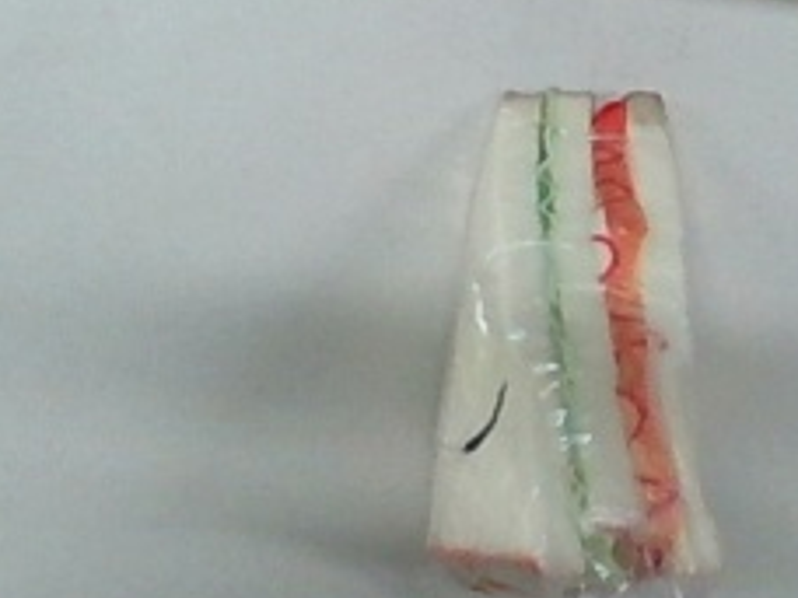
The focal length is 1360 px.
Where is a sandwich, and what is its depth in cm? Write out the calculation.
Position in the image: (579, 358)
Endpoints: (574, 92), (574, 592)
Apparent size = 592 - 92 = 500 px
Actual size ~ 13.6 cm
Distance = focal length * actual size / apparent size = 1360 * 13.6 / 500 = 37.0 cm
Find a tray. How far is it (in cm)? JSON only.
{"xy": [145, 330], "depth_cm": 38.1}
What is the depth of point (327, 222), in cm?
38.3
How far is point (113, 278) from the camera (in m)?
0.377
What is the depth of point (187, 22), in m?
0.369
